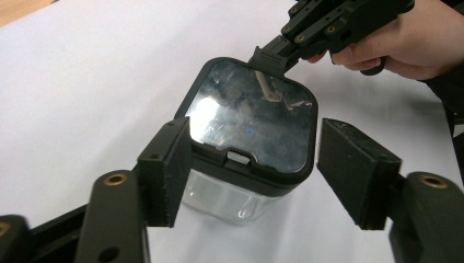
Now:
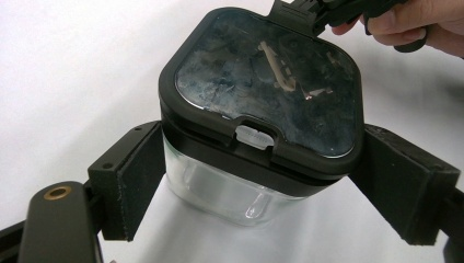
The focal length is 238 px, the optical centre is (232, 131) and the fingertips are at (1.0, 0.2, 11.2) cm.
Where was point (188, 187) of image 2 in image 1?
[191, 194]
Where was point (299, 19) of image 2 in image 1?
[274, 63]
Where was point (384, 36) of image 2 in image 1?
[348, 65]
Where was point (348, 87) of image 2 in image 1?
[306, 119]
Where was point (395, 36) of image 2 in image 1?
[357, 64]
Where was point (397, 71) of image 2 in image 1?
[368, 89]
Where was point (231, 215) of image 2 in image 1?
[226, 215]
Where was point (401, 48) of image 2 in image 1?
[364, 72]
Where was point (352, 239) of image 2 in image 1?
[326, 233]
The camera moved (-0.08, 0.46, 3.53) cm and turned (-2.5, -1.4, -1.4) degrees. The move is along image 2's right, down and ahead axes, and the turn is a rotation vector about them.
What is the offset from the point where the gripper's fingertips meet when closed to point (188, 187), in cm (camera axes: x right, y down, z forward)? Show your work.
Match in image 1: (191, 194)
Lens distortion: small
With the camera's turn undone = (191, 194) rotated by (2.5, 1.4, 1.4) degrees = (196, 182)
Parallax in x = 196 - 188 = 8 px, too small to triangulate
Depth ~ 12.8 cm
Right of the camera = (x - centre x) * depth / focal length = (188 - 232) * 12.8 / 238 = -2.4 cm
Down from the camera = (y - centre y) * depth / focal length = (187 - 131) * 12.8 / 238 = 3.0 cm
From the fingertips = (right, down, depth) - fingertips = (-2.4, 3.0, 12.8) - (1.0, 0.2, 11.2) = (-3.4, 2.8, 1.6) cm
Would the fingertips close on that exact spot? no
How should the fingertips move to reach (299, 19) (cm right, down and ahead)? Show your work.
Match in image 1: (274, 63)
Lens distortion: small
With the camera's turn undone = (274, 63) rotated by (2.5, 1.4, 1.4) degrees = (282, 52)
Parallax in y = 52 - 19 = 33 px
Pixels from centre = 52 - 131 = -79 px
Depth = (focal length * move down - pixels from centre * move ahead) / parallax = (238 * 0.46 - (-79) * 3.53) / 33 = (109.48 - (-278.87)) / 33 = 388.35 / 33 = 11.8 cm
Right of the camera = (x - centre x) * depth / focal length = (299 - 232) * 11.8 / 238 = 3.3 cm
Down from the camera = (y - centre y) * depth / focal length = (19 - 131) * 11.8 / 238 = -5.6 cm
From the fingertips = (right, down, depth) - fingertips = (3.3, -5.6, 11.8) - (1.0, 0.2, 11.2) = (2.3, -5.8, 0.6) cm
Would the fingertips close on that exact spot? no
